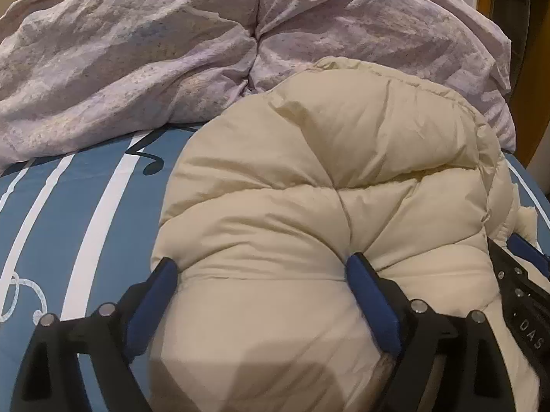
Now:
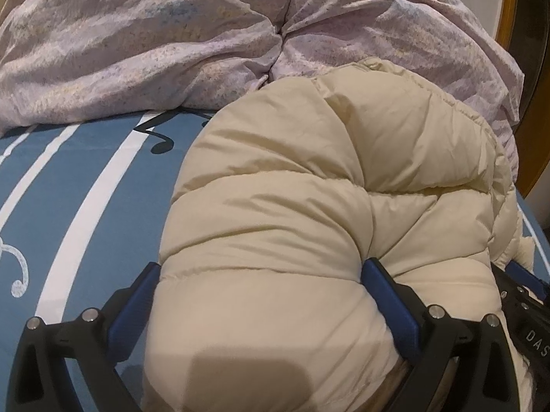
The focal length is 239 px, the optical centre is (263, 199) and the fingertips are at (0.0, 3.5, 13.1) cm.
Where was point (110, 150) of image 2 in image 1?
[105, 176]
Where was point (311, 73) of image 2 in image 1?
[287, 73]
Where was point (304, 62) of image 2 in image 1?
[281, 62]
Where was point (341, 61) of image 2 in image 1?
[317, 56]
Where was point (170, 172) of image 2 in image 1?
[161, 193]
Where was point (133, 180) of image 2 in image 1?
[130, 204]
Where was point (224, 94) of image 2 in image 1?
[206, 106]
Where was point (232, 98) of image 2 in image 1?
[214, 109]
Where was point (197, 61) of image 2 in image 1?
[175, 78]
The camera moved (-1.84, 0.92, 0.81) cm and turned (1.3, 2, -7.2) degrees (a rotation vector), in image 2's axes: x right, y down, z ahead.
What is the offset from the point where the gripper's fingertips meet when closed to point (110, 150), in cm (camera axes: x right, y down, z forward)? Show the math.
Match in image 1: (105, 176)
Lens distortion: too large to triangulate
Depth by eye ≈ 21.8 cm
Right of the camera ≈ -16.7 cm
Down from the camera ≈ -5.3 cm
From the fingertips = (right, down, depth) - fingertips = (-16.7, -5.3, 21.8) - (0.0, 3.5, 13.1) = (-16.7, -8.8, 8.7) cm
If I closed now, would that point be between the fingertips? no
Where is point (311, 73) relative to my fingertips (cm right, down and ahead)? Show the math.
Match in image 1: (287, 73)
Lens distortion: noticeable, but triangulation still works here
Without the rotation = (287, 73) rotated by (-1.3, -2, 7.2) degrees = (293, 84)
Disparity in x = 293 - 311 = -18 px
Pixels from centre = 293 - 263 = 30 px
Depth = (focal length * move right - pixels from centre * move ahead) / disparity = (239 * (-1.84) - 30 * 0.81) / (-18) = (-439.76 - 24.3) / (-18) = -464.06 / (-18) = 25.8 cm
Right of the camera ≈ 5.9 cm
Down from the camera ≈ -15.3 cm
From the fingertips = (right, down, depth) - fingertips = (5.9, -15.3, 25.8) - (0.0, 3.5, 13.1) = (5.9, -18.8, 12.7) cm
If I closed now, would that point be between the fingertips? no
